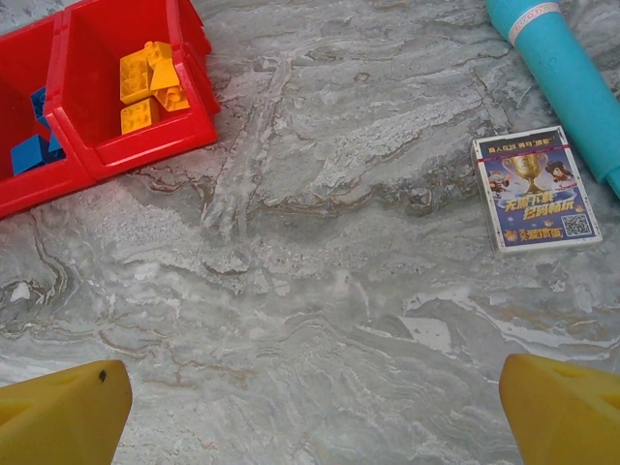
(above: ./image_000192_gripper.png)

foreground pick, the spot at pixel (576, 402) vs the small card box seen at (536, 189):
the spot at pixel (576, 402)
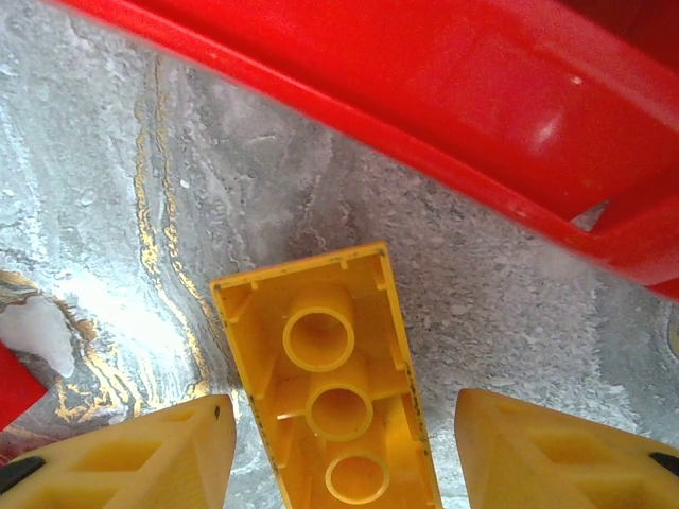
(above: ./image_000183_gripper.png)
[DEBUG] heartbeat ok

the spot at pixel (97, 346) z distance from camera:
4 inches
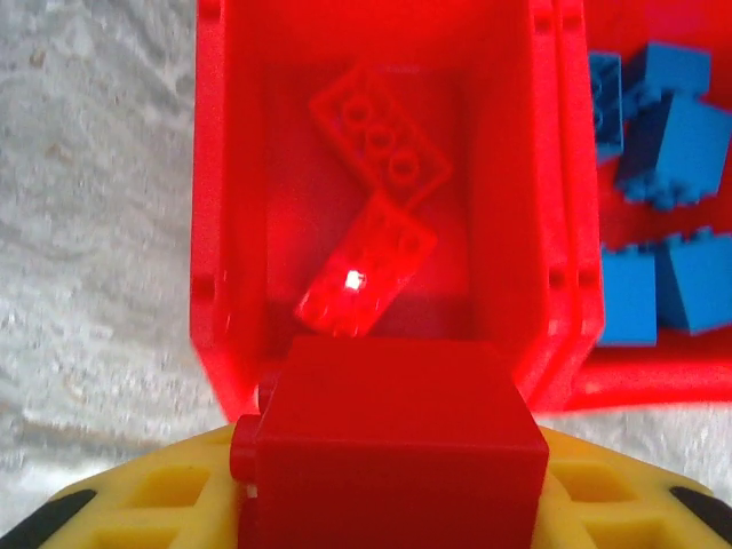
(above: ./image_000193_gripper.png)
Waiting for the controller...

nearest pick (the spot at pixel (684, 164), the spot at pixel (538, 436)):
the spot at pixel (538, 436)
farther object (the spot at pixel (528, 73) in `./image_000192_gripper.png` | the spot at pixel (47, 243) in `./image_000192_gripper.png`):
the spot at pixel (47, 243) in `./image_000192_gripper.png`
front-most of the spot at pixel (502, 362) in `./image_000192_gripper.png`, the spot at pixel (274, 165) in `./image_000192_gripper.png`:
the spot at pixel (502, 362) in `./image_000192_gripper.png`
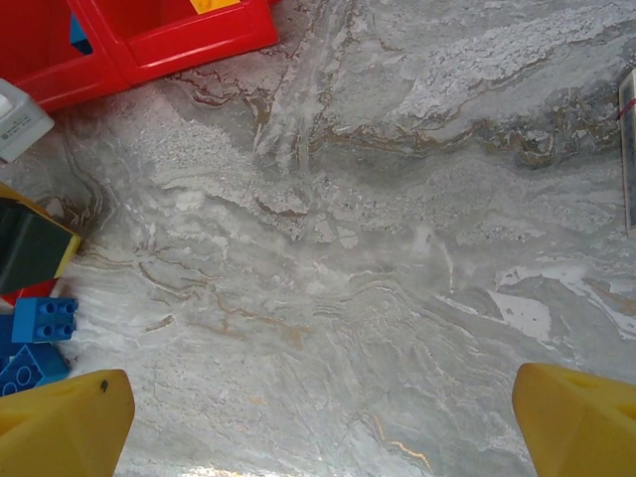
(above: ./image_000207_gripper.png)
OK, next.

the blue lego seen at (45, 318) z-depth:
11 inches
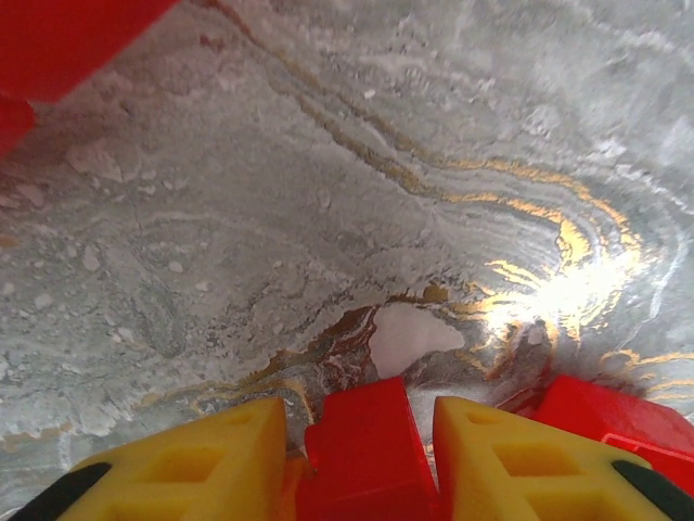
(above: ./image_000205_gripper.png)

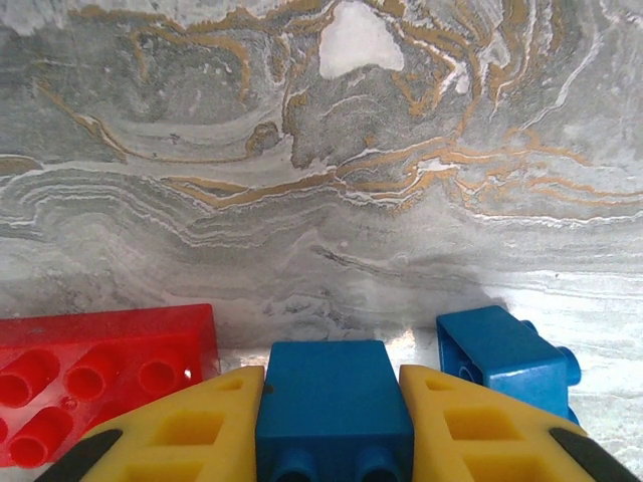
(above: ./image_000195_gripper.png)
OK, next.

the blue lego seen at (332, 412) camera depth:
3 inches
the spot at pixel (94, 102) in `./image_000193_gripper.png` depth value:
8 inches
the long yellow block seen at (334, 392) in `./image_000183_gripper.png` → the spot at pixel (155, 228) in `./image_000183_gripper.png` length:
2 inches
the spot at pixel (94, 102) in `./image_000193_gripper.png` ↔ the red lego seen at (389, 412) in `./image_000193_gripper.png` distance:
9 inches
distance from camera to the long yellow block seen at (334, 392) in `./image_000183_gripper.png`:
3 inches
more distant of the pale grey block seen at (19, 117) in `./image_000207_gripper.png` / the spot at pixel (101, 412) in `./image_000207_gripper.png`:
the pale grey block seen at (19, 117) in `./image_000207_gripper.png`
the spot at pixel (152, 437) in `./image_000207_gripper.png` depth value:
10 inches
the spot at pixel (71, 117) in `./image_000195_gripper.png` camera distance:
4 inches
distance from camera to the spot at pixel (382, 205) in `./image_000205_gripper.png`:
3 inches
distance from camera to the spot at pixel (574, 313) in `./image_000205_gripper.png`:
4 inches
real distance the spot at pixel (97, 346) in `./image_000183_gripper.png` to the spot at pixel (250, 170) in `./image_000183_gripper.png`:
2 inches
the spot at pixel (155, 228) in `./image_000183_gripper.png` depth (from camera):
4 inches
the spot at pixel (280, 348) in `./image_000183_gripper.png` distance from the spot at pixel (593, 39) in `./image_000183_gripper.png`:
3 inches
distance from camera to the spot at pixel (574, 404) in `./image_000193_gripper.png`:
7 inches
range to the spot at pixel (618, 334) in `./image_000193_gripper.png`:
8 inches
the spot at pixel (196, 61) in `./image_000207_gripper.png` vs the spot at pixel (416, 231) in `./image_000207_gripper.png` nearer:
the spot at pixel (416, 231) in `./image_000207_gripper.png`
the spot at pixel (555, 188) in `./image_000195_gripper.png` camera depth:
4 inches
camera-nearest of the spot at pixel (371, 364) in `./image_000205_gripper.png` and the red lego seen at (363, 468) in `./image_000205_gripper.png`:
the red lego seen at (363, 468) in `./image_000205_gripper.png`
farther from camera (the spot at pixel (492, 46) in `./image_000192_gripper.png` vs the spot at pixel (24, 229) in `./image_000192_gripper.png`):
the spot at pixel (24, 229) in `./image_000192_gripper.png`
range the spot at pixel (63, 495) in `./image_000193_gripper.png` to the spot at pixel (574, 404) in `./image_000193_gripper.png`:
7 inches
